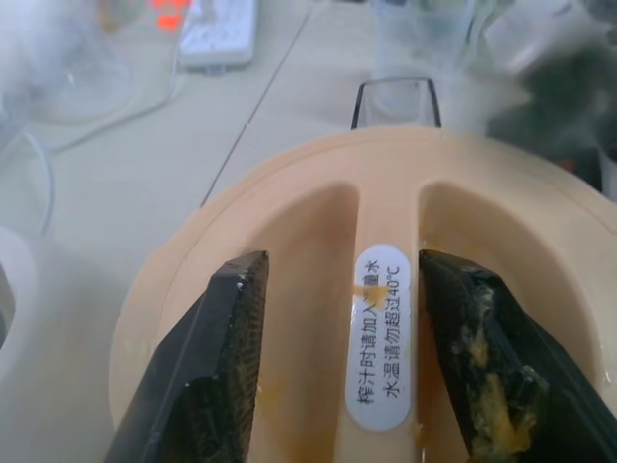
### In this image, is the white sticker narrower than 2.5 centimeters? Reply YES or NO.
YES.

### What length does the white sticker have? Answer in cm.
4.4

